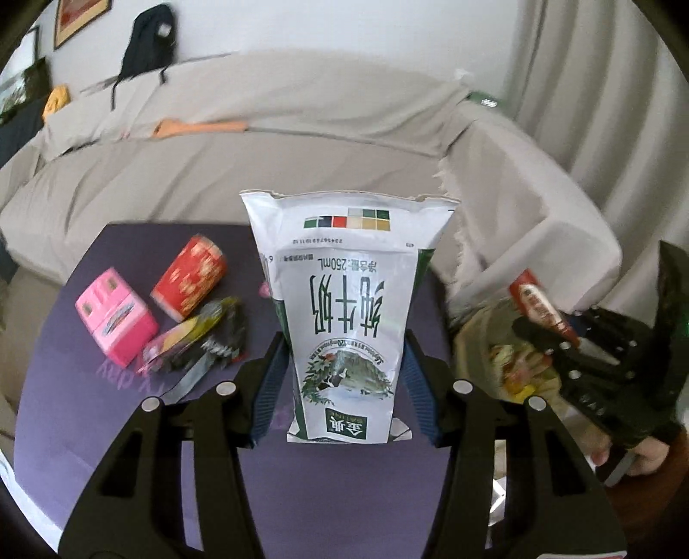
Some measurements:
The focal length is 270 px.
Q: What's nearer the camera in this picture, the spot at pixel 521,100 or the spot at pixel 501,213?
A: the spot at pixel 501,213
Q: Distance of the spot at pixel 455,161 from the lens? In millimetres, please. No need to be exact.
A: 682 millimetres
Q: What is the distance between the camera and the spot at pixel 343,502? In millimetres, please. No need to be exact.
A: 167 millimetres
Q: How far is the spot at pixel 474,293 beyond the spot at pixel 346,291 as seen from the camera? In millimetres, please. No need to be exact.
A: 304 millimetres
Q: the depth at the spot at pixel 450,271? In millimetres, please. No need to be exact.
A: 451 millimetres
Q: Between the spot at pixel 343,502 and the spot at pixel 450,271, what's the distance? In millimetres, please. No need to be exact.
A: 399 millimetres
Q: How much is the distance from the spot at pixel 474,293 to the spot at pixel 521,100? In millimetres, please. No need to be exact.
A: 842 millimetres
